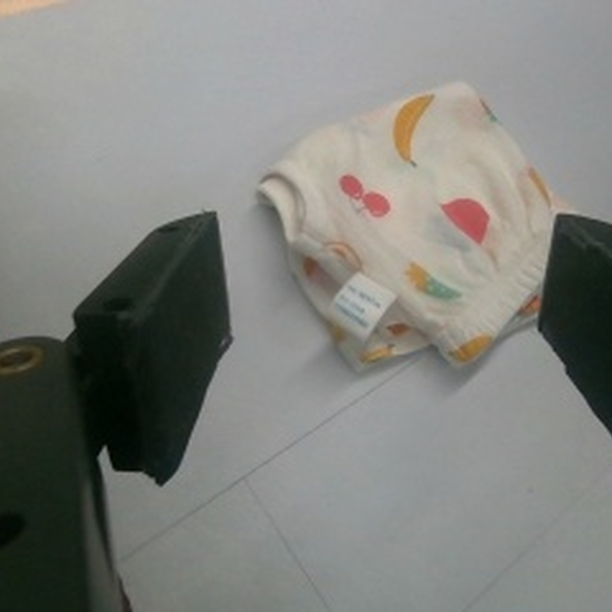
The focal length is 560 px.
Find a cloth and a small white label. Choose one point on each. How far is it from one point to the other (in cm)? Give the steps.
Cloth: at (409, 195), depth ~ 29.8 cm
Small white label: at (363, 299), depth ~ 23.2 cm
Difference across the image ~ 6.3 cm
Depth difference = 29.8 - 23.2 = 6.6 cm
Distance = sqrt(difference across the image**2 + depth difference**2) = sqrt(6.3**2 + 6.6**2) = 9.1 cm
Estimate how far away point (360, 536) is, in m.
0.22
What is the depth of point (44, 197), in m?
0.27
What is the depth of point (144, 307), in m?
0.08
